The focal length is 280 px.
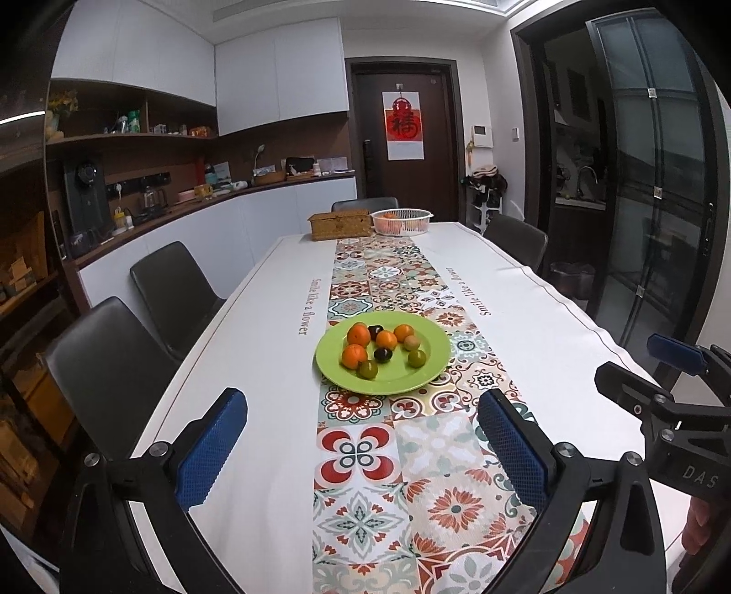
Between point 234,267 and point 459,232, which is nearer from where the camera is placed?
point 459,232

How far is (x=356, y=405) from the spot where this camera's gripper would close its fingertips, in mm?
262

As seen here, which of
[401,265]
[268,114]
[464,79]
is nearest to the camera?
[401,265]

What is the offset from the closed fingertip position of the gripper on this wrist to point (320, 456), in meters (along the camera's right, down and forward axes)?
(-0.049, 0.141, 0.172)

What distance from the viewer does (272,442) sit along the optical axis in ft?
1.065

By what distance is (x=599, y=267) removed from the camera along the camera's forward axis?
3.781ft

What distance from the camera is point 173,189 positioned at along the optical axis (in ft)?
5.104

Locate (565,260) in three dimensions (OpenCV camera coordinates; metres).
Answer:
(1.754, -0.429, 1.933)

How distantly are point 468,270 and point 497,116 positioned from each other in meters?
2.019

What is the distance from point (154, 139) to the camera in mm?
1090

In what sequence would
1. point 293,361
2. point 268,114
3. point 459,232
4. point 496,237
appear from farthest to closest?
point 268,114
point 459,232
point 496,237
point 293,361

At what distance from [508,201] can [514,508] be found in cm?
231.2

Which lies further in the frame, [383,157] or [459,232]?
[383,157]

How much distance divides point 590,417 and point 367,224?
3.396 ft

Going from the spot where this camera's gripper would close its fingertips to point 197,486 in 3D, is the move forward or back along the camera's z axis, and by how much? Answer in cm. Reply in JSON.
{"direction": "back", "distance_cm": 6.7}

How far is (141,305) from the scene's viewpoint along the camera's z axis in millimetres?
844

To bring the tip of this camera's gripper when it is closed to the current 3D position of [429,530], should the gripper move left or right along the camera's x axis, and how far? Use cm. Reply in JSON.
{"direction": "right", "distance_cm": 6.7}

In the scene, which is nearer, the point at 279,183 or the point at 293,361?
the point at 293,361

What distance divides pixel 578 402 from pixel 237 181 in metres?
2.367

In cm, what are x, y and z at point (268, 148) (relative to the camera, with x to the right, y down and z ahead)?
(-78.0, -134.8, 196.3)

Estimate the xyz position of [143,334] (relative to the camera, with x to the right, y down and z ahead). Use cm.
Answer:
(-69.6, 7.6, 69.4)

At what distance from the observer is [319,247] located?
1.066 metres

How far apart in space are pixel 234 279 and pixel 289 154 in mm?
1141

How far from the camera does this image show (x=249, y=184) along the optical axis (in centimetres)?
205.1

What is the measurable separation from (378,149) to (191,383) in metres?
2.404

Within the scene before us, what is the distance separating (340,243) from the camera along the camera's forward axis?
1083 millimetres

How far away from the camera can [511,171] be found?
5.976 feet
